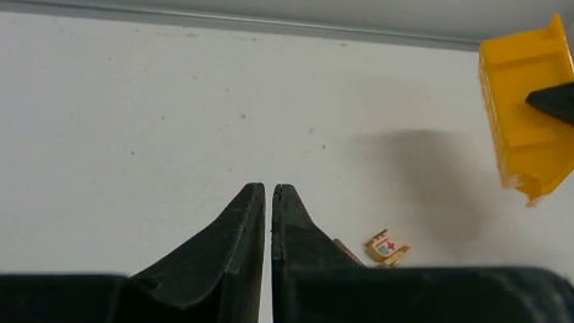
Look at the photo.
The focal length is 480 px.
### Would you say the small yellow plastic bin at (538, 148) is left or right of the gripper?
right

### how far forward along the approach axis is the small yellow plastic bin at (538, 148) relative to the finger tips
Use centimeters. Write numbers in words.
nineteen centimetres

